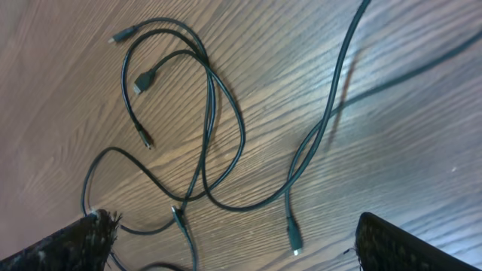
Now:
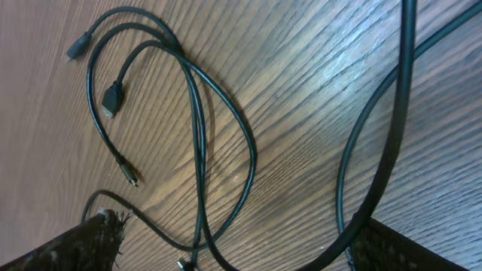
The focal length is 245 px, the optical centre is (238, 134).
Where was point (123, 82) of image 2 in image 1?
[156, 71]
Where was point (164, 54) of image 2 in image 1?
[193, 60]
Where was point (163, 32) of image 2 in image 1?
[197, 44]
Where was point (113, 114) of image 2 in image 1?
[140, 92]
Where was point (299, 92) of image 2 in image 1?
[279, 109]
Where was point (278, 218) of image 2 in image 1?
[249, 186]
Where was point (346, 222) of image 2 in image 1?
[290, 193]
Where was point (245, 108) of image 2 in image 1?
[243, 111]
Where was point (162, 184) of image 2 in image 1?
[169, 151]
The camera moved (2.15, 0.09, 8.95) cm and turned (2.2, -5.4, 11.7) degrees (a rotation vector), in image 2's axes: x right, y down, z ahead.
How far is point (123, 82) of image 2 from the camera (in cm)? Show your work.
Same point in image 1: (156, 71)
Lens distortion: small
Corrected for the turn = (156, 71) rotated by (-2.2, 5.4, -11.7) degrees = (172, 97)
Disparity in x = 172 - 123 = 49 px
Pixels from centre = 172 - 238 = -66 px
Depth = (focal length * move right - pixels from centre * move ahead) / disparity = (245 * 2.15 - (-66) * 8.95) / 49 = (526.75 - (-590.7)) / 49 = 1117.45 / 49 = 22.8 cm
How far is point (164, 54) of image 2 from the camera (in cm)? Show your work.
Same point in image 1: (193, 60)
Lens distortion: small
Corrected for the turn = (193, 60) rotated by (-2.2, 5.4, -11.7) degrees = (204, 79)
Disparity in x = 204 - 164 = 40 px
Pixels from centre = 204 - 238 = -34 px
Depth = (focal length * move right - pixels from centre * move ahead) / disparity = (245 * 2.15 - (-34) * 8.95) / 40 = (526.75 - (-304.3)) / 40 = 831.05 / 40 = 20.8 cm
